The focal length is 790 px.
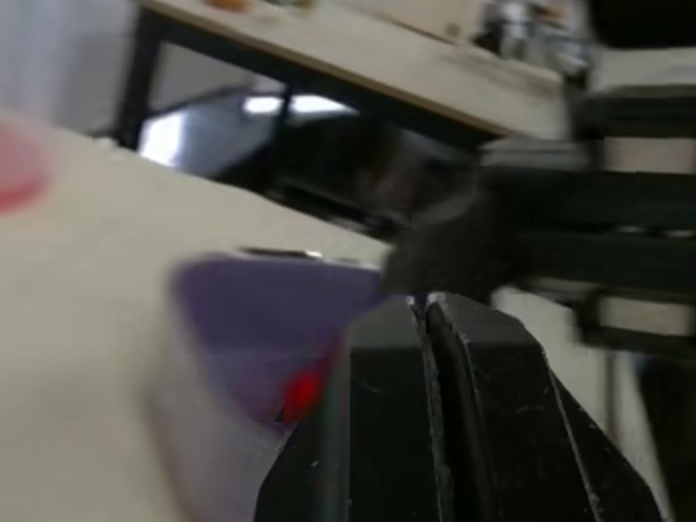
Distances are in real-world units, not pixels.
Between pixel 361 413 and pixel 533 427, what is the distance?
0.014 metres

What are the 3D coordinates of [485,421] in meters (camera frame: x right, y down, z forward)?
(0.012, 0.013, 0.066)

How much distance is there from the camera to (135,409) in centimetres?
39.0

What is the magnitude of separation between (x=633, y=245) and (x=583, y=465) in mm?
117

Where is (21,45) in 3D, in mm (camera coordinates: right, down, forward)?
(-206, -136, 501)

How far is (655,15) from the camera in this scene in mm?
170

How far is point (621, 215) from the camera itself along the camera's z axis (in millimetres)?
173

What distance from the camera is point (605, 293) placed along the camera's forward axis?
0.175 meters

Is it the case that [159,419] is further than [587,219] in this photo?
Yes

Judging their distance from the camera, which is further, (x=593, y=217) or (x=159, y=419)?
(x=159, y=419)

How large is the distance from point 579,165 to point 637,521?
4.90 inches

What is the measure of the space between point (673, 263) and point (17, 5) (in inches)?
17.53

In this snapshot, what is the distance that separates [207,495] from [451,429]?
27.2 cm

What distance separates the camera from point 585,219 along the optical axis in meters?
0.175

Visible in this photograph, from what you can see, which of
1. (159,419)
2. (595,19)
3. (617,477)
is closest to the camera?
(617,477)

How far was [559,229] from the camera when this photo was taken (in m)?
0.177

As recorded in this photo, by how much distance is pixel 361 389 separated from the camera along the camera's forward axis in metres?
0.069

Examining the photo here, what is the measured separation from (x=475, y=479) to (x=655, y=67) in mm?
141

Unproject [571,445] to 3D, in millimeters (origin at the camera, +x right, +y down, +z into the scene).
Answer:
(18, 15, 65)

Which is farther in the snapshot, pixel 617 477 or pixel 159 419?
pixel 159 419

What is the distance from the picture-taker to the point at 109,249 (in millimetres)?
540

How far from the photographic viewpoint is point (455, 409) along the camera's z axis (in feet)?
0.228

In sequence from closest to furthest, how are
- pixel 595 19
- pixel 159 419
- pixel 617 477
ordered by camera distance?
1. pixel 617 477
2. pixel 595 19
3. pixel 159 419
